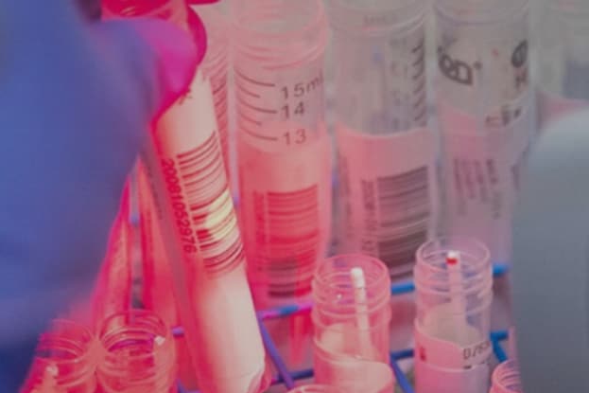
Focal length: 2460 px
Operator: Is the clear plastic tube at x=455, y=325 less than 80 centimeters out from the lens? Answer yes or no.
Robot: Yes.
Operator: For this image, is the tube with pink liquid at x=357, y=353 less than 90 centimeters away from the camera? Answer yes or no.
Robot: Yes.
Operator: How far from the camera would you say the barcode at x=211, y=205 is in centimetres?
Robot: 40.0 centimeters.
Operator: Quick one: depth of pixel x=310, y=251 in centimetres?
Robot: 44.1 centimeters.
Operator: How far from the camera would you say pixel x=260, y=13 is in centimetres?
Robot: 43.2 centimeters.
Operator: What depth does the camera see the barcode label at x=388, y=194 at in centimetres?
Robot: 44.5 centimeters.
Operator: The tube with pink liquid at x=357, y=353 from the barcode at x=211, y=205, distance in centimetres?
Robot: 4.1 centimeters.
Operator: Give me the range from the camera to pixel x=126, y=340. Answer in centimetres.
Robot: 41.9 centimeters.
